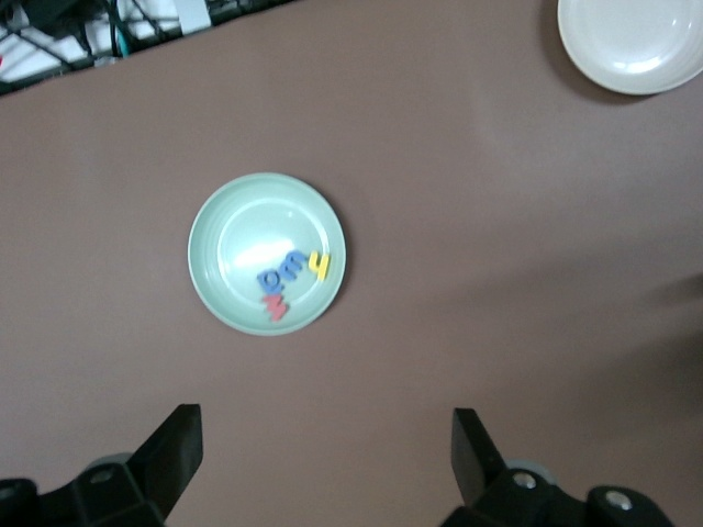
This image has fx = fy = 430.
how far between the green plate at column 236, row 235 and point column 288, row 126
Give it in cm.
roughly 15.4 cm
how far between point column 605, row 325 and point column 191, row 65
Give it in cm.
roughly 62.7 cm
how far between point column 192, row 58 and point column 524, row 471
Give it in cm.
roughly 59.9 cm
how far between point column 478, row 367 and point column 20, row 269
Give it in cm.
roughly 62.8 cm
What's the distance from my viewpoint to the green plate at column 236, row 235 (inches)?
About 21.7 in from the camera.
